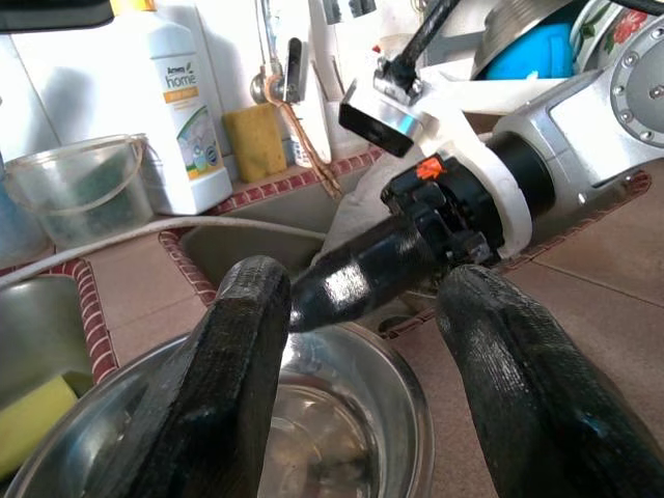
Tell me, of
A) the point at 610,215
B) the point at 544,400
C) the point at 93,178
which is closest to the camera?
the point at 544,400

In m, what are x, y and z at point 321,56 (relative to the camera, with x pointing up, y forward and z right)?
(0.242, 0.532, -0.017)

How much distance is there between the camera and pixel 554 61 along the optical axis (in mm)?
543

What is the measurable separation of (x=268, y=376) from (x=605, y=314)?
0.206 m

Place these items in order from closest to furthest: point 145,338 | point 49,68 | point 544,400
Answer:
point 544,400 → point 145,338 → point 49,68

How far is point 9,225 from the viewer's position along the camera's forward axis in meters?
0.411

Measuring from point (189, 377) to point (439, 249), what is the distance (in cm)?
12.7

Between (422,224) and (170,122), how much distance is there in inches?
13.63

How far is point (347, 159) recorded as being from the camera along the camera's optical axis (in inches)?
23.42

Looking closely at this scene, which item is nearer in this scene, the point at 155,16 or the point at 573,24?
the point at 155,16

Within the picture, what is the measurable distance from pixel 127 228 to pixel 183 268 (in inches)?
4.31

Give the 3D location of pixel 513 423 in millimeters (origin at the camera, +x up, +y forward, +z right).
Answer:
(-28, 66, 28)

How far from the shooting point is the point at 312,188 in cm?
55.4

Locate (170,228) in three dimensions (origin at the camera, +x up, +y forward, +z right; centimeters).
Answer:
(1.9, 44.6, -17.5)

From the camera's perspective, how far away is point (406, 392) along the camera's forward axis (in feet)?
0.527

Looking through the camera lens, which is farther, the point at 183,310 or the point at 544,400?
the point at 183,310

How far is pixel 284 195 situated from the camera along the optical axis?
53.4 centimetres

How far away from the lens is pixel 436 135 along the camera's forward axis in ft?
0.640

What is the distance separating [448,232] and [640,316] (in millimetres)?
120

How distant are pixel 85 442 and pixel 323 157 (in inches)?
18.03

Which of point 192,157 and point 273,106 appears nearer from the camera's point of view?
point 192,157

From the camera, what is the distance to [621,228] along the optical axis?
291 millimetres

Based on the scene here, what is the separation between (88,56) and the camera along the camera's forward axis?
457 millimetres
